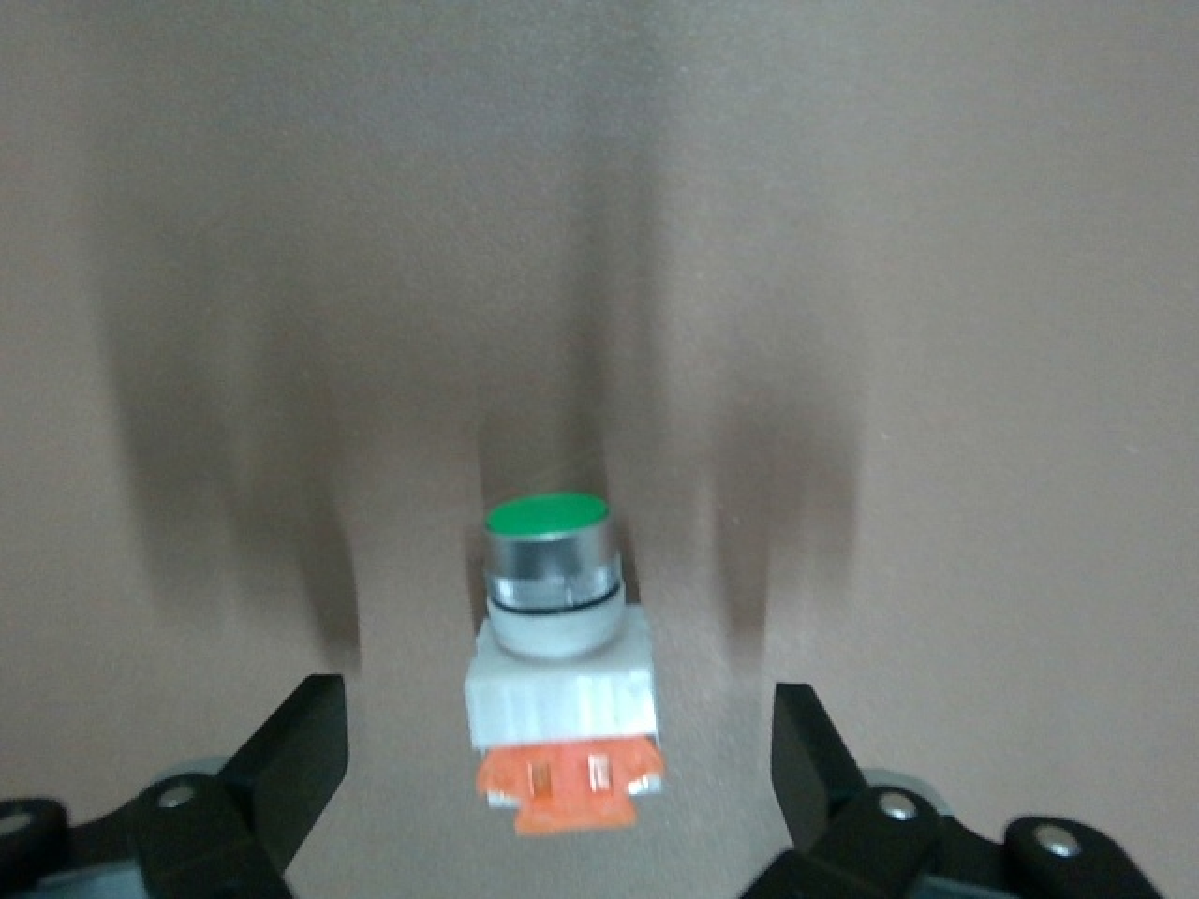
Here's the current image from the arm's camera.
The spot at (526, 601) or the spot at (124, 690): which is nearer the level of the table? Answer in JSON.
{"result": "spot at (124, 690)"}
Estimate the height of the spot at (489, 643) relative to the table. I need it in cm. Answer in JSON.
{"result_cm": 1.7}
